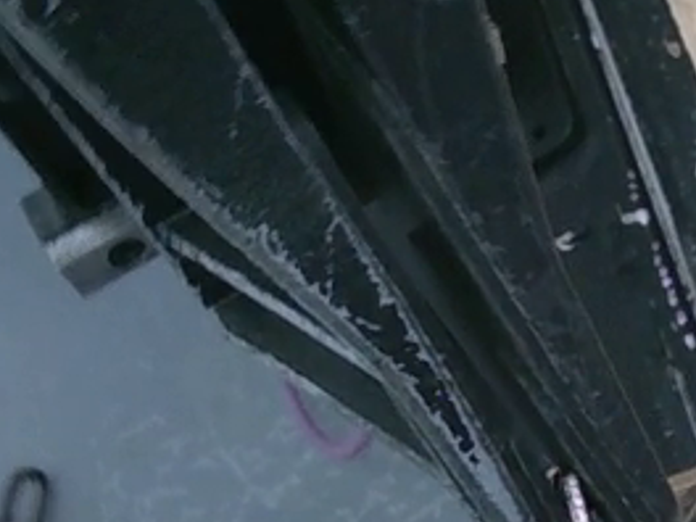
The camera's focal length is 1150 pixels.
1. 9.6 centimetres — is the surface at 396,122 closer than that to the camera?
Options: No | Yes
No
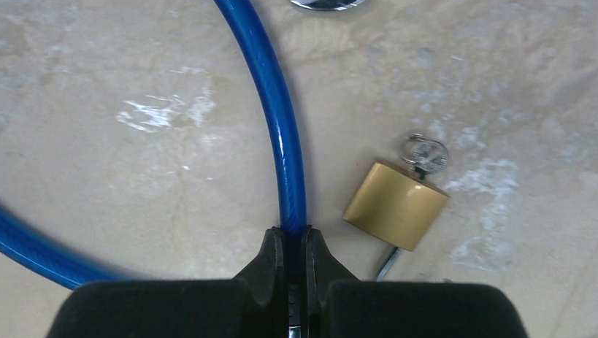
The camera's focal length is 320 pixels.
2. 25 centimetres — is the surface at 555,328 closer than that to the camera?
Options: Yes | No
Yes
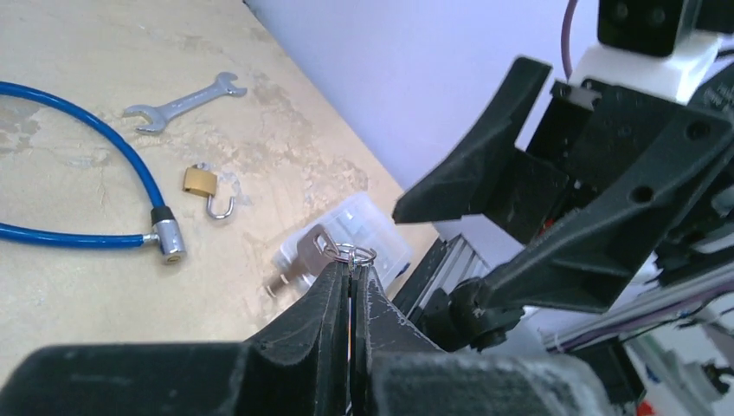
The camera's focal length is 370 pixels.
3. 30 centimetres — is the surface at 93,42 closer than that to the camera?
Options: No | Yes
No
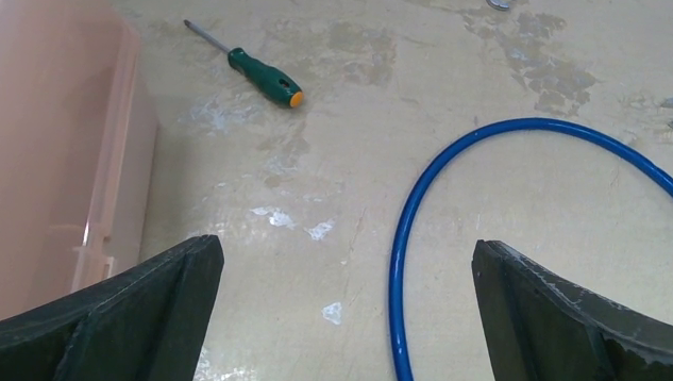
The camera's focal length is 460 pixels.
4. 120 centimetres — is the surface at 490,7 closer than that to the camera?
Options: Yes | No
Yes
